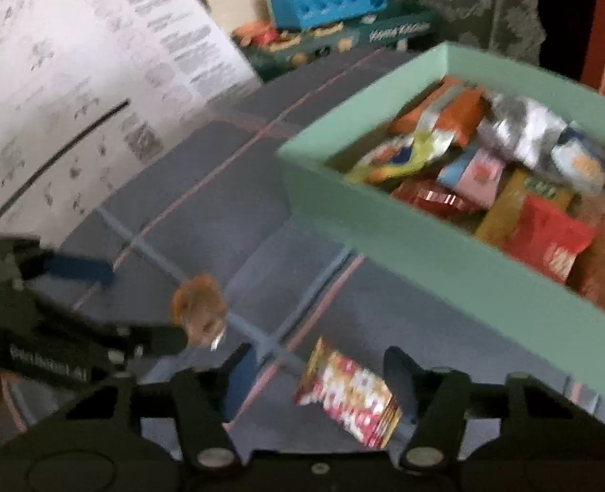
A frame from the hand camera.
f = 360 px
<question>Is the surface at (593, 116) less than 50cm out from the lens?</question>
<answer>yes</answer>
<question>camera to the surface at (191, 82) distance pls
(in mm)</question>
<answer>approx. 488mm</answer>
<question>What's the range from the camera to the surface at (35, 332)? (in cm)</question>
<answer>approx. 11cm</answer>
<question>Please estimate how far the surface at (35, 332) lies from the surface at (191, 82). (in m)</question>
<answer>approx. 0.48m</answer>
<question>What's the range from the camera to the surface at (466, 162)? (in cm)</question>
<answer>approx. 23cm</answer>
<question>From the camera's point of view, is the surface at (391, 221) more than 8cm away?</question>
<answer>yes</answer>
